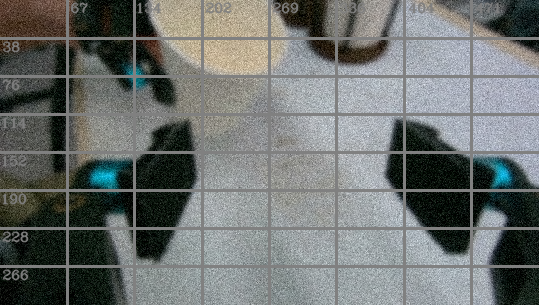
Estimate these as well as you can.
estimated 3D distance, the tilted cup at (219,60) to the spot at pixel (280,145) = 10 centimeters
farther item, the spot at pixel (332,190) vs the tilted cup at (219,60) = the spot at pixel (332,190)
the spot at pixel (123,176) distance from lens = 7 centimeters
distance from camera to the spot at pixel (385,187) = 24 centimeters
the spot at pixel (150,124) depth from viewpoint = 29 centimeters
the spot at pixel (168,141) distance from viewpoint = 9 centimeters
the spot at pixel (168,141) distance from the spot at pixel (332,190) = 17 centimeters
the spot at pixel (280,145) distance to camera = 27 centimeters
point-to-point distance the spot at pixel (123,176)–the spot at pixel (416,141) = 9 centimeters
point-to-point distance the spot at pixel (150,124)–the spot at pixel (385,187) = 24 centimeters
